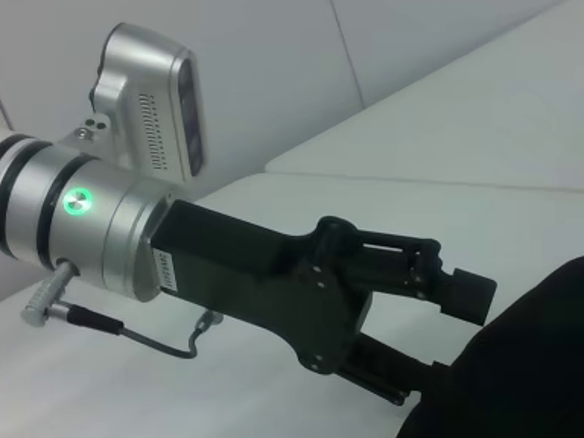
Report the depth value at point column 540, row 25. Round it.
Maybe 47 in.
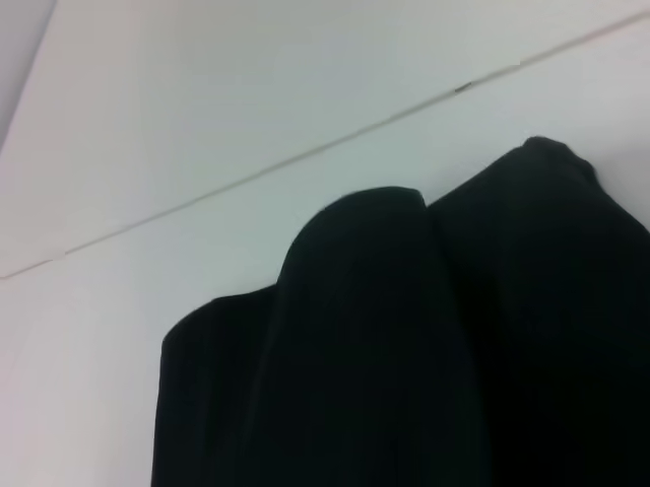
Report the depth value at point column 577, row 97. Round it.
Maybe 12 in.
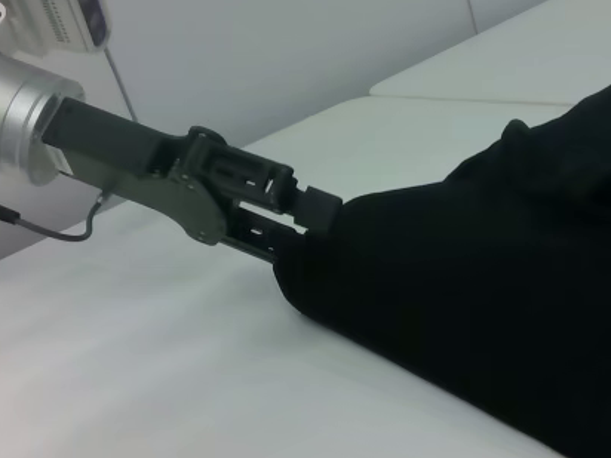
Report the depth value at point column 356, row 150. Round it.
Maybe 28 in.
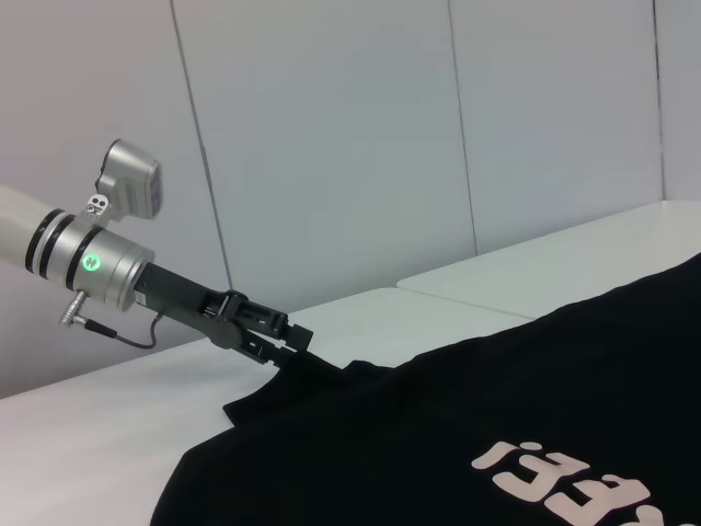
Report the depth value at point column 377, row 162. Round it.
Maybe 37 in.
